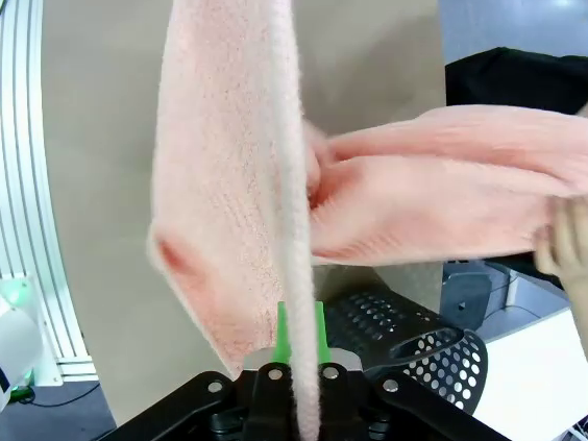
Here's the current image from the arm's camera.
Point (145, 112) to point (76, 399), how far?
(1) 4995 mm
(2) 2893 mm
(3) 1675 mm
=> 3
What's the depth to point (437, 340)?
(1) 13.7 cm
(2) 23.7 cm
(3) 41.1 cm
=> 3
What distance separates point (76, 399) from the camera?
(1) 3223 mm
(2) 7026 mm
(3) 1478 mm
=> 3
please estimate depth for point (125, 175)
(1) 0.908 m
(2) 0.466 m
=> 2
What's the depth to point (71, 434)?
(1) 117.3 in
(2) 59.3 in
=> 2
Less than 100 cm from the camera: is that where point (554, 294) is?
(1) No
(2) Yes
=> 1
